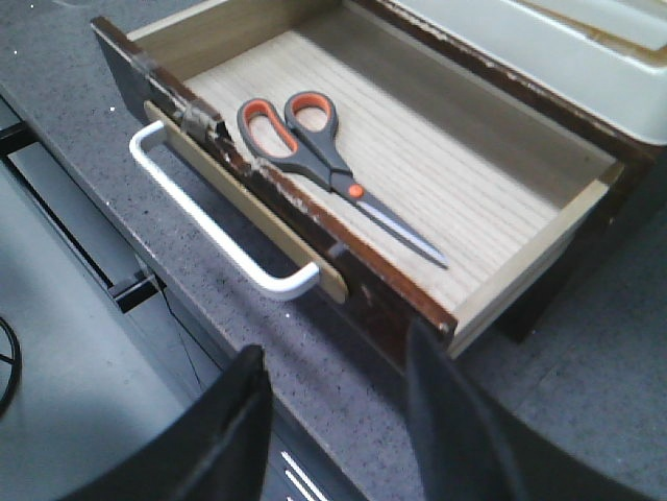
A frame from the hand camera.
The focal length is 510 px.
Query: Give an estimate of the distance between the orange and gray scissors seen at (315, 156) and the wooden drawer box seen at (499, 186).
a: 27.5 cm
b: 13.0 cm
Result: b
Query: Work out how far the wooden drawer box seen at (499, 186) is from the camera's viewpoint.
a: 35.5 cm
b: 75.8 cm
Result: a
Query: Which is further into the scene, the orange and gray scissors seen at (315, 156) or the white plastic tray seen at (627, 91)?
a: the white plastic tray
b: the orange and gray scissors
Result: b
